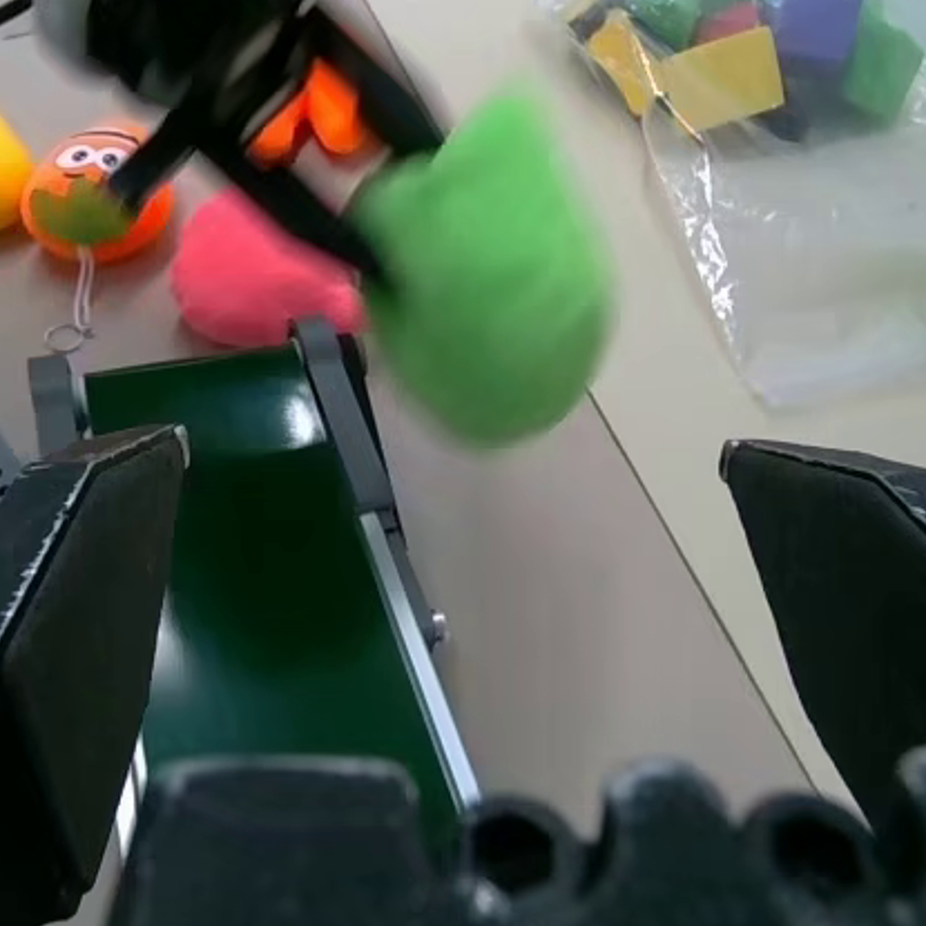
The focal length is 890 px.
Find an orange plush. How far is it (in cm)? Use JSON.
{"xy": [65, 210], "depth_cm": 40.7}
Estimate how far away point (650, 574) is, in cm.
37.3
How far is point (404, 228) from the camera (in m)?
0.247
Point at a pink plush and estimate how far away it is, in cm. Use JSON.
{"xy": [244, 280], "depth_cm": 39.4}
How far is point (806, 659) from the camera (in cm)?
8.6
